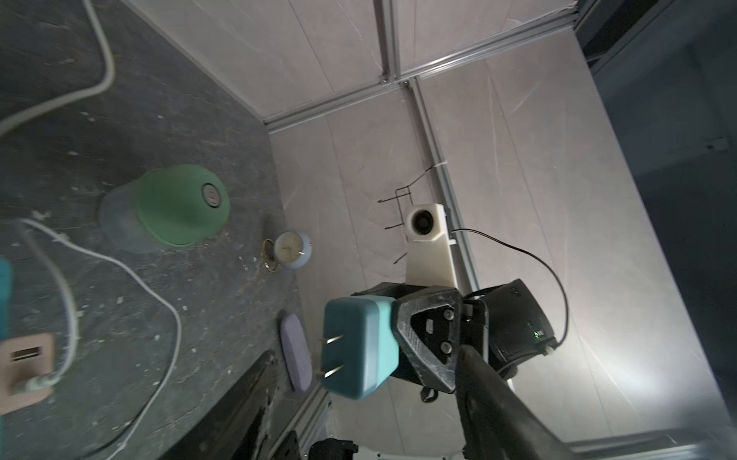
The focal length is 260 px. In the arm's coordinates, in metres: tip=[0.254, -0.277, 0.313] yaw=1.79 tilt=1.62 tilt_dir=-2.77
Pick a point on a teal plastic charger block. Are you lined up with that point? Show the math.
Teal plastic charger block: at (359, 315)
Going straight down, the gripper lands: left of the picture
Offset right in the picture ≈ -0.002 m
Offset up in the picture ≈ 0.026 m
Picture right, in the arm's axes = (cos(yaw), sin(yaw)) = (cos(1.79), sin(1.79)) = (-0.217, 0.976)
Picture up, in the arm's axes = (-sin(yaw), cos(yaw)) = (-0.976, -0.217)
Move = offset right * picture right + offset up * picture up = -0.002 * (-0.217, 0.976) + 0.026 * (-0.976, -0.217) = (-0.025, -0.008) m
Target = tip + move = (0.254, -0.277) + (-0.025, -0.008) = (0.229, -0.285) m
Distance to move = sqrt((-0.025)^2 + (-0.008)^2) = 0.026 m
Lined up (within 0.02 m)? 0.026 >= 0.02, so no
